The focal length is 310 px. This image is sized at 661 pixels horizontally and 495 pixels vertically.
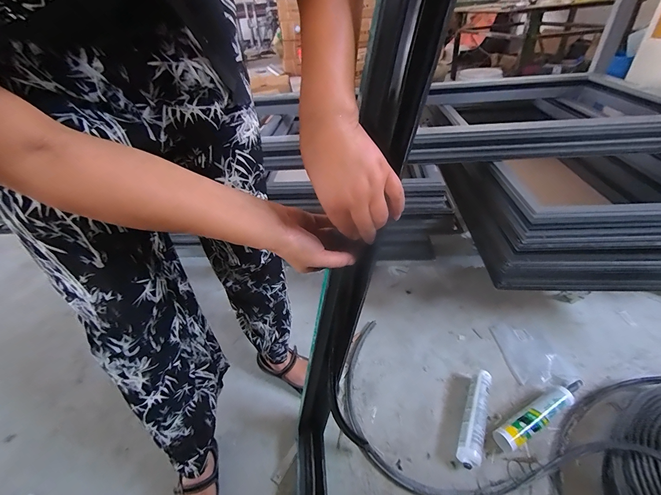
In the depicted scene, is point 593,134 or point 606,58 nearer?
point 593,134

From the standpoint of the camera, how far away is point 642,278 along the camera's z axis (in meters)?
0.751

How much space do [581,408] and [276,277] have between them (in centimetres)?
80.7

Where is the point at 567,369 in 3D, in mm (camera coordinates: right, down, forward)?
(633, 326, 837)

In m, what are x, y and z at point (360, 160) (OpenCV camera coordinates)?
(0.030, -0.087, 0.315)

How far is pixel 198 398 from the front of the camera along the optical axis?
64.2cm

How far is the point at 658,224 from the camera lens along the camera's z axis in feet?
2.140

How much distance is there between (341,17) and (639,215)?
73.8 cm

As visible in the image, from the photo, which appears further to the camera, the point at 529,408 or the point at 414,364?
the point at 414,364

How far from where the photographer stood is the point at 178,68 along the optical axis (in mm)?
420

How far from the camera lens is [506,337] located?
0.943m

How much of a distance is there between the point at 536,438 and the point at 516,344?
253 millimetres

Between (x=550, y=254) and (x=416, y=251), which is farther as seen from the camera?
(x=416, y=251)

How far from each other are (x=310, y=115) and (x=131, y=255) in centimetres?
32.6

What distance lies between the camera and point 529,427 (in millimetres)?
703

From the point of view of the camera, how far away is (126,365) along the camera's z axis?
19.12 inches

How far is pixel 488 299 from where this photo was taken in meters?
1.061

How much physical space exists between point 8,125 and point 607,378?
122.4cm

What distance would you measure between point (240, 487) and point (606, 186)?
1.412 m

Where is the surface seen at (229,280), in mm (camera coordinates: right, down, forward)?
(-220, 72, 681)

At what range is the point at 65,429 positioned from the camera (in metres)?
0.879

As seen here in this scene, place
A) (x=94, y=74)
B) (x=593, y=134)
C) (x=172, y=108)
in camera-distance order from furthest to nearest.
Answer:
(x=593, y=134) > (x=172, y=108) > (x=94, y=74)

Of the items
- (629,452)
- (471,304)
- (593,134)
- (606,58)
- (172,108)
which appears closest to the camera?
(172,108)
